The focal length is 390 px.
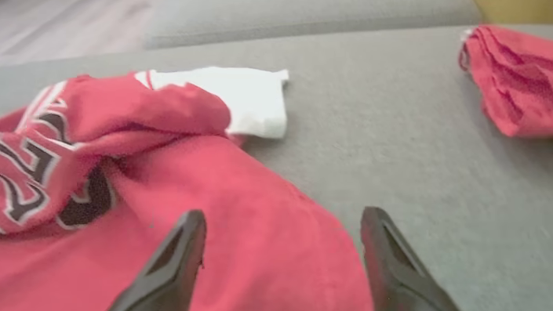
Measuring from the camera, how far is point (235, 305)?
147mm

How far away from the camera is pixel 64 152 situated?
0.183 meters

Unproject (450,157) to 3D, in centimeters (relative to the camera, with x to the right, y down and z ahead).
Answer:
(10.7, 0.1, 23.7)

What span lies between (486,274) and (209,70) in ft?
0.834

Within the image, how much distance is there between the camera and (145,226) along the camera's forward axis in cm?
18.5

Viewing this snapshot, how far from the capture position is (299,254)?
15.6 cm

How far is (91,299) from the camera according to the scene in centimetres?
17.3

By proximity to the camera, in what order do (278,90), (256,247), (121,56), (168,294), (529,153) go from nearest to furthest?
(168,294) < (256,247) < (529,153) < (278,90) < (121,56)

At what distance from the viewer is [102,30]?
1771 mm

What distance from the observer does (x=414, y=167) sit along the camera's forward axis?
0.232m

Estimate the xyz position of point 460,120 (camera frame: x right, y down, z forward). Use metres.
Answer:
(0.126, -0.024, 0.266)

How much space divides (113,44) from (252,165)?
1634 millimetres

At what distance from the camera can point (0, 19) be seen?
7.086 ft

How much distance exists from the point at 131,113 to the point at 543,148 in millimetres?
242

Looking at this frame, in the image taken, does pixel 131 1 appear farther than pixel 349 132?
Yes

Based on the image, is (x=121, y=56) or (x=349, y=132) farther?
(x=121, y=56)

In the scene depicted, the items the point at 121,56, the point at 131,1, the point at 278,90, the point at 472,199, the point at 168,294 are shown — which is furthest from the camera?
the point at 131,1

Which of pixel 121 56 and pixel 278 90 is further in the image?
pixel 121 56

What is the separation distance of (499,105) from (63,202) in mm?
257

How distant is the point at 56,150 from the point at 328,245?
0.134 m

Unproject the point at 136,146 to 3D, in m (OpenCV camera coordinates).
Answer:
(-0.072, -0.005, 0.199)

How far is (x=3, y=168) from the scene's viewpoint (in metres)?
0.203

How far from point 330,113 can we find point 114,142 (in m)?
0.152
